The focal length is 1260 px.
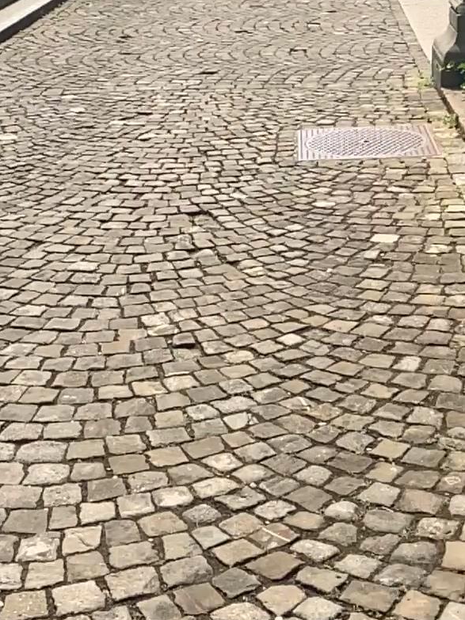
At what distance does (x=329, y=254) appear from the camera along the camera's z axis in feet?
14.8

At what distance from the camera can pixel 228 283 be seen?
4.28m

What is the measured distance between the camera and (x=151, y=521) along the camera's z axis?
9.30 feet

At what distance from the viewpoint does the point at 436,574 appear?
102 inches

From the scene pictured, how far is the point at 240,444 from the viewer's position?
3181mm

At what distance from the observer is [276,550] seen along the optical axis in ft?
8.85

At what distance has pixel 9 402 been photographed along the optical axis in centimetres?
346

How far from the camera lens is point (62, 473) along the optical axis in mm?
3061

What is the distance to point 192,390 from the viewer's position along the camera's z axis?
3.49m
